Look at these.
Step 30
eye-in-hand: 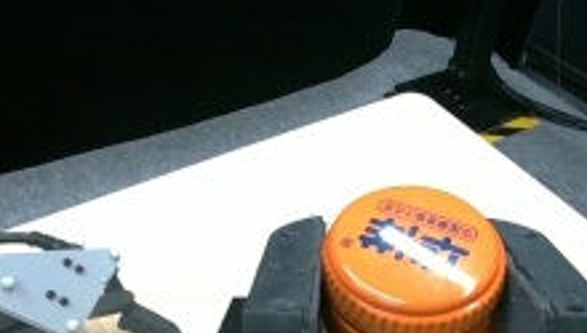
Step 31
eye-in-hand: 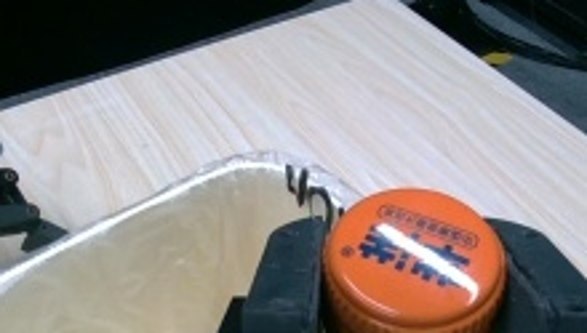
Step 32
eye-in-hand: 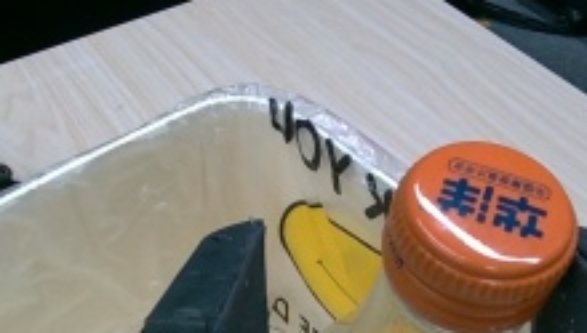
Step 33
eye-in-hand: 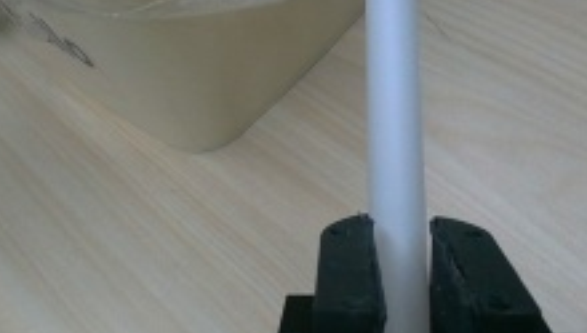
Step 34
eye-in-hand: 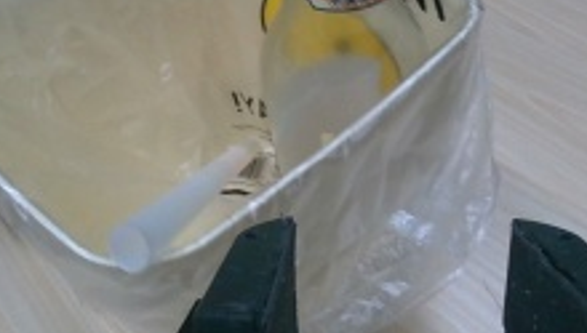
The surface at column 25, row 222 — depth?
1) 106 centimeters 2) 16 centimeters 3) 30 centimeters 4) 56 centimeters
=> 2)
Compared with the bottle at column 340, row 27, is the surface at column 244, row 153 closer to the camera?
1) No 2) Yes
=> 1)
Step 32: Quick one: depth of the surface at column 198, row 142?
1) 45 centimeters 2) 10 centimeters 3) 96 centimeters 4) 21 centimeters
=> 4)
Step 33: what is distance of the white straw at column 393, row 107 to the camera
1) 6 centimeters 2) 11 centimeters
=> 2)
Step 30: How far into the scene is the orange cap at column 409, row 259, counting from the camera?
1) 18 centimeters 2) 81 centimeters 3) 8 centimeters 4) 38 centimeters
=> 3)
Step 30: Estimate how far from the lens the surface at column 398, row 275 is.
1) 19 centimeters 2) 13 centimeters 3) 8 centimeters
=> 3)
